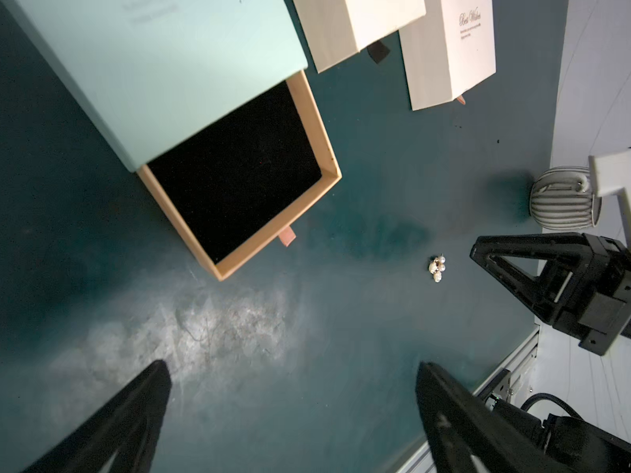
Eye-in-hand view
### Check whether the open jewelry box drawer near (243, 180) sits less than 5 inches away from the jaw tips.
yes

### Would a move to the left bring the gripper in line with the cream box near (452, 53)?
no

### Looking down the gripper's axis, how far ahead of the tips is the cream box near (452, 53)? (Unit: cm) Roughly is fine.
approx. 17 centimeters

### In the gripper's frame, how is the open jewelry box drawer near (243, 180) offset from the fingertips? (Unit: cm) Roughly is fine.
left by 3 centimeters; up by 5 centimeters; forward by 8 centimeters

